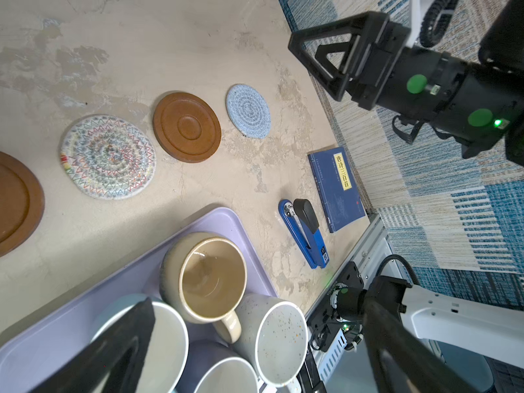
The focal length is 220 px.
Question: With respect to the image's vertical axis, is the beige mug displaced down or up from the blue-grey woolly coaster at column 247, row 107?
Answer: down

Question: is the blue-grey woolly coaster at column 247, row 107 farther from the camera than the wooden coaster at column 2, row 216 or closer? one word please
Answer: farther

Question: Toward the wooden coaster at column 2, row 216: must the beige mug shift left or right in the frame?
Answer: left

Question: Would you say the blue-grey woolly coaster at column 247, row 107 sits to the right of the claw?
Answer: no

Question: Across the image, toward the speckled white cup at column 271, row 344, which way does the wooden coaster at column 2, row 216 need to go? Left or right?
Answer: right

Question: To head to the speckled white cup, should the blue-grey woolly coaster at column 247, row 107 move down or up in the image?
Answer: down

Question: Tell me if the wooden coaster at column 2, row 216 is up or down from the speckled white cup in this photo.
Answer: up

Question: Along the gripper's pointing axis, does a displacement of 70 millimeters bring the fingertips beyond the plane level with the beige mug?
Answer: no

